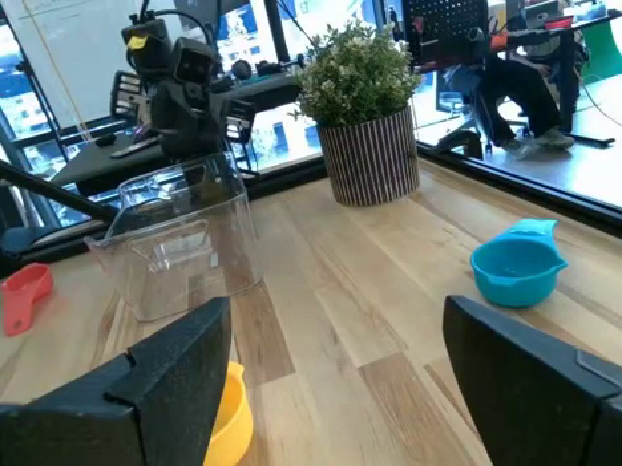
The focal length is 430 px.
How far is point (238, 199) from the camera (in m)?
0.427
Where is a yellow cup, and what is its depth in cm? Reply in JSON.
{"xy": [233, 424], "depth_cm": 26.5}
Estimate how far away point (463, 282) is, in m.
0.393
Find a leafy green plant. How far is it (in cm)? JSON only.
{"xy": [356, 80], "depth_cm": 52.4}
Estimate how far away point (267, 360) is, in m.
0.362
